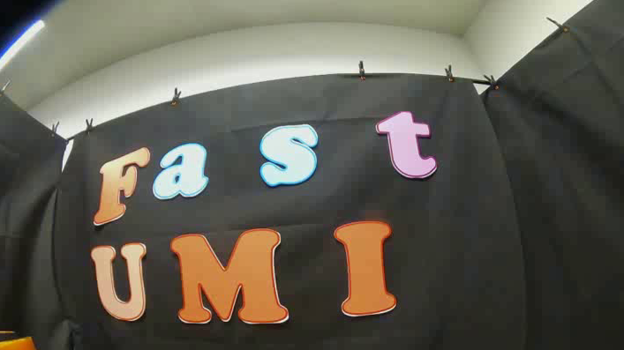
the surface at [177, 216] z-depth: 82.2 centimetres.
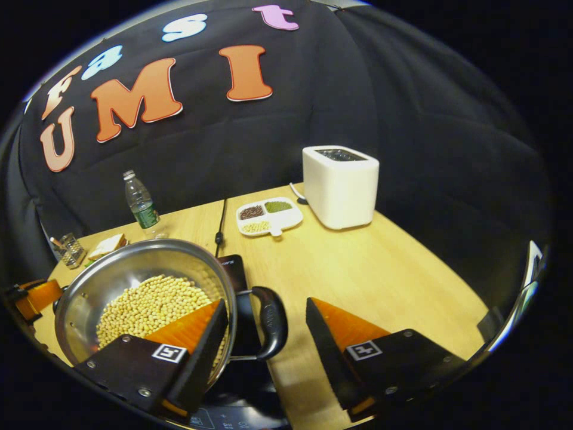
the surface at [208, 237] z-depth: 43.6 centimetres.
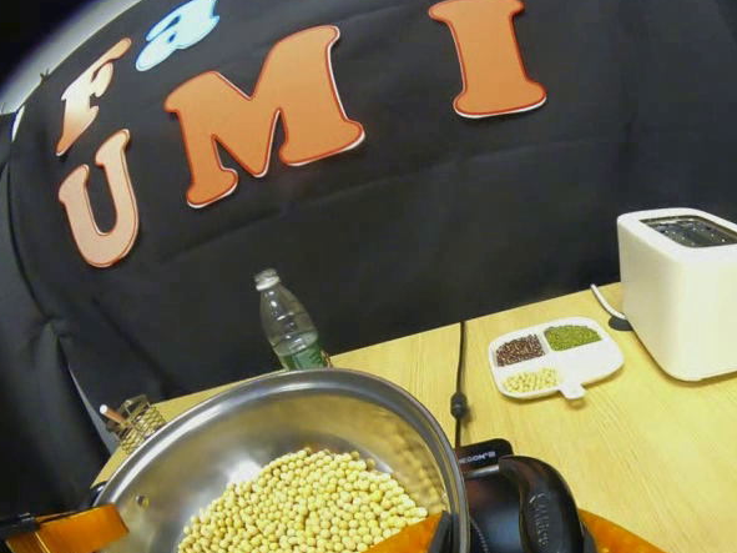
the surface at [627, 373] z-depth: 32.1 centimetres.
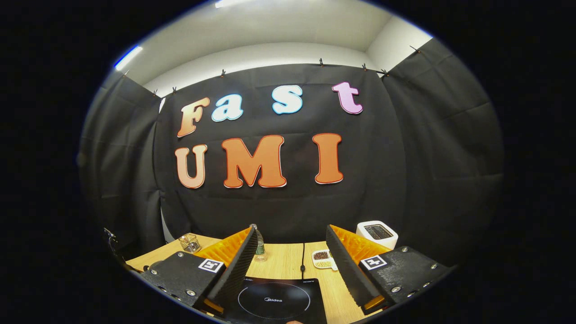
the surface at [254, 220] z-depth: 73.0 centimetres.
